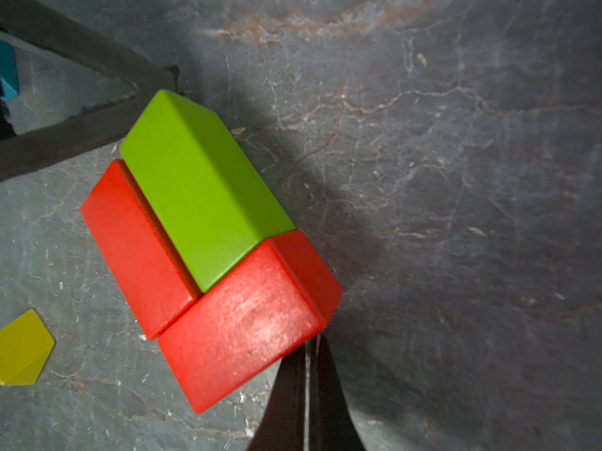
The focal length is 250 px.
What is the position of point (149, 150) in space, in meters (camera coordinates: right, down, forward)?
(-0.053, -0.025, 0.088)

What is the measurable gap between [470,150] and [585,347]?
65 mm

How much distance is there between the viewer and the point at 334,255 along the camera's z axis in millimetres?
100

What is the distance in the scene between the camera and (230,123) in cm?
11.1

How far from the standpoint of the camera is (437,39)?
84mm

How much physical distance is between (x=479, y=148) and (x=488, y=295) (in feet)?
0.148

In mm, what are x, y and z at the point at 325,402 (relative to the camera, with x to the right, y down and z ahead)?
(6, 43, 67)

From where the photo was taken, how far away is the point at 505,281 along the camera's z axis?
8.3cm

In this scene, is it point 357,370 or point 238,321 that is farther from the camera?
point 357,370

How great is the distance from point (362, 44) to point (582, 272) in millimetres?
98

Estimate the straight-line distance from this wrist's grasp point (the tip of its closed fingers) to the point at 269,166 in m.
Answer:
0.073

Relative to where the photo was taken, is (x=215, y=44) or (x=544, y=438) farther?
(x=215, y=44)

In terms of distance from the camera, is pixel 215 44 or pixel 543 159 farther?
pixel 215 44

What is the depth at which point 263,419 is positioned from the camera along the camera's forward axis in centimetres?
6.3

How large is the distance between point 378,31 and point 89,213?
128mm

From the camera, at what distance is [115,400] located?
0.487ft

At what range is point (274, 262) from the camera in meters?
0.075

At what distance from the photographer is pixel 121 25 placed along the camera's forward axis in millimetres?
128

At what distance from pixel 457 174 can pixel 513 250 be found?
0.028 meters

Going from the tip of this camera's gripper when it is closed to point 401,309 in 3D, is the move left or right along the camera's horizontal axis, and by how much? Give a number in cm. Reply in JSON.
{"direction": "right", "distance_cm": 3.6}

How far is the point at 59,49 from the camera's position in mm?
81

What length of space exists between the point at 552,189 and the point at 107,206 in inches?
5.97

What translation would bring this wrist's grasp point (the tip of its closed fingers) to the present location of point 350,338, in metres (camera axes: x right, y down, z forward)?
(0.019, -0.007, 0.004)

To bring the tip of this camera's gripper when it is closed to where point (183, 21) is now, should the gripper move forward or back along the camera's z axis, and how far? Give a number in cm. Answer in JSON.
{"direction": "forward", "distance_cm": 1.9}

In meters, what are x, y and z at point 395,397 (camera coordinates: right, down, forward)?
(0.035, 0.060, 0.096)
